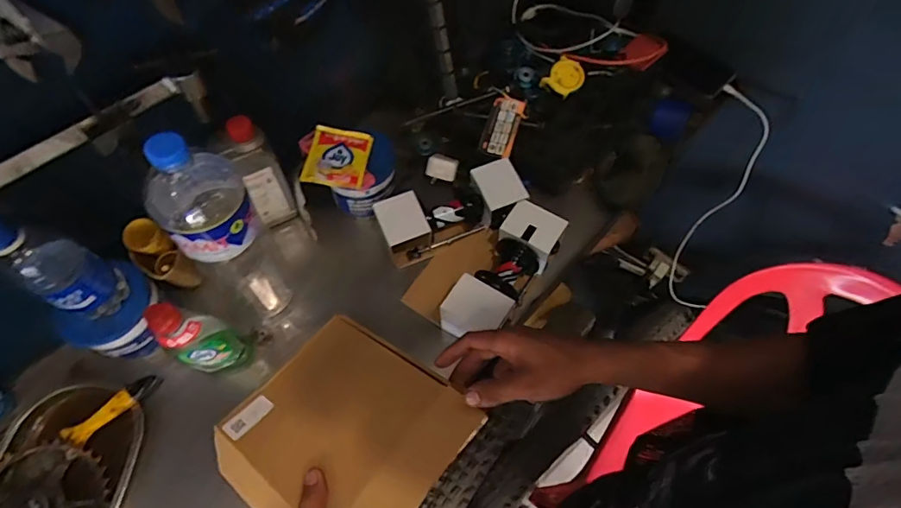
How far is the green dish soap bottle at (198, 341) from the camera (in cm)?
56.4
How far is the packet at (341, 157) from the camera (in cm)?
65.8
